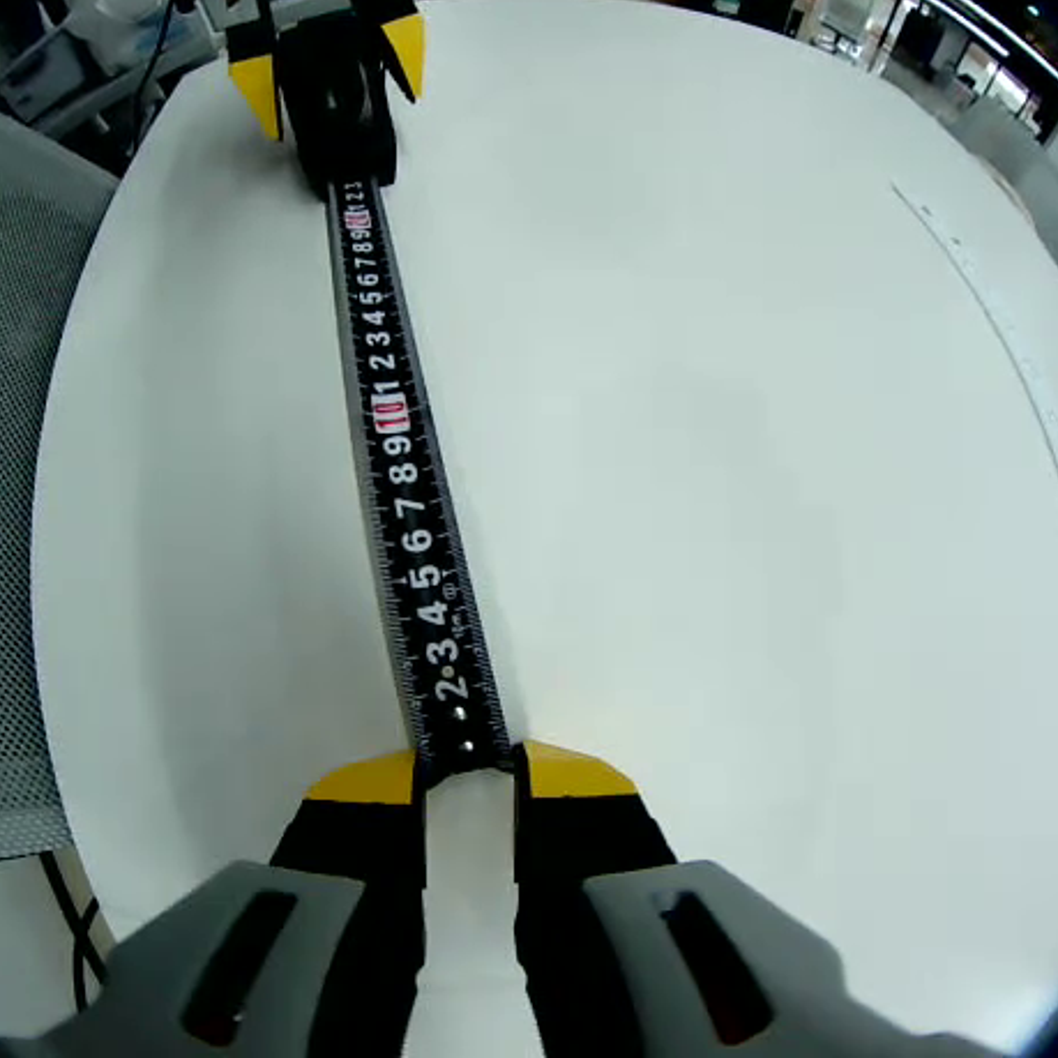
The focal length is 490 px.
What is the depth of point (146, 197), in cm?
21.1
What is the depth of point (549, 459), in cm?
15.0
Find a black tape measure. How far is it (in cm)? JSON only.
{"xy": [429, 609], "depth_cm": 12.2}
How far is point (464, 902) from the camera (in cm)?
11.4
